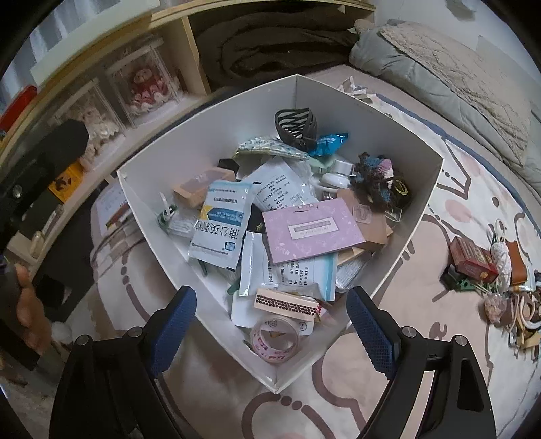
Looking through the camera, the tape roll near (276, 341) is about 19.1 cm away.
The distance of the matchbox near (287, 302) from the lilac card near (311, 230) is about 7.6 cm.
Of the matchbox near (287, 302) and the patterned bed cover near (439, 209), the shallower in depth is the matchbox.
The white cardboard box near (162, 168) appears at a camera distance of 23.2 cm.
